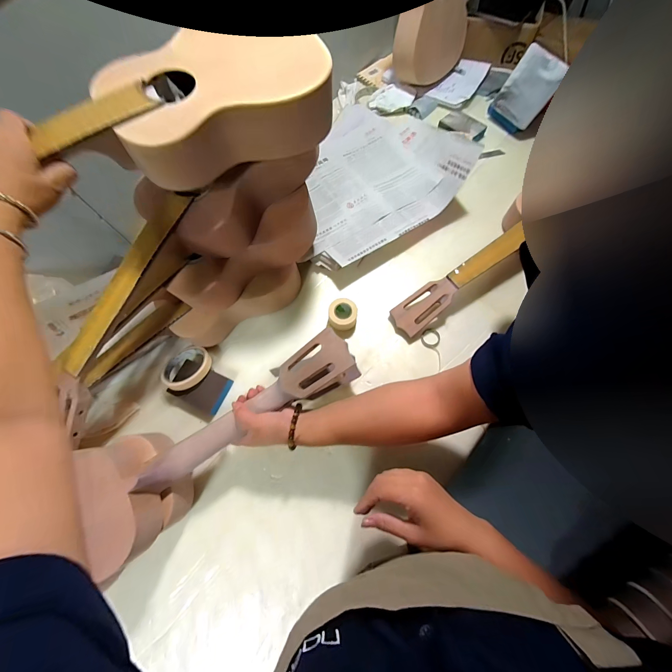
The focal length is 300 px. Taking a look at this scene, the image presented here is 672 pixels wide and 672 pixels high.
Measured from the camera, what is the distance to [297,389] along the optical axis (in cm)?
42.6

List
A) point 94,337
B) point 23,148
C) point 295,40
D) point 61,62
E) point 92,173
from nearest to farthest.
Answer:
point 23,148 → point 295,40 → point 94,337 → point 61,62 → point 92,173

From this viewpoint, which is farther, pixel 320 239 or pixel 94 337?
pixel 320 239

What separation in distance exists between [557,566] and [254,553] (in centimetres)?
104.7

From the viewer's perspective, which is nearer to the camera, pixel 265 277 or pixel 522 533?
pixel 265 277

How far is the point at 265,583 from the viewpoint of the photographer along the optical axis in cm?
45.2

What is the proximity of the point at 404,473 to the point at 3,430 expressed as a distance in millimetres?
337

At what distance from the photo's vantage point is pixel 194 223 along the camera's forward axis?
426 millimetres

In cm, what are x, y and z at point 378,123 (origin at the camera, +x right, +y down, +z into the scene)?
(10.6, -52.5, 73.6)

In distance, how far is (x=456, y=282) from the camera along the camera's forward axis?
546 mm

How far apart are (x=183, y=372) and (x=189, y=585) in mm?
334

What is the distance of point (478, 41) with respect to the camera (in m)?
0.821

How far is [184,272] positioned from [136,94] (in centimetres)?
23.0

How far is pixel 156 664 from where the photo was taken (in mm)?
406

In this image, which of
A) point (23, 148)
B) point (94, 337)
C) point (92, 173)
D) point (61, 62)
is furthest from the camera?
point (92, 173)

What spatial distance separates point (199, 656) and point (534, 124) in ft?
3.943

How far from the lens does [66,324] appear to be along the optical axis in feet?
1.750

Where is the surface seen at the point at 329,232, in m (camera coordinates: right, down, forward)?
(-0.013, -0.218, 0.628)

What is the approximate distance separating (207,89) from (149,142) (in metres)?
0.092

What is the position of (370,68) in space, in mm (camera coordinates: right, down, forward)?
(101, -771, 855)

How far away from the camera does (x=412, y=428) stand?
369 mm

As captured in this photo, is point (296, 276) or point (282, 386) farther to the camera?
point (296, 276)

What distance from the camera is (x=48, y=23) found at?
457mm
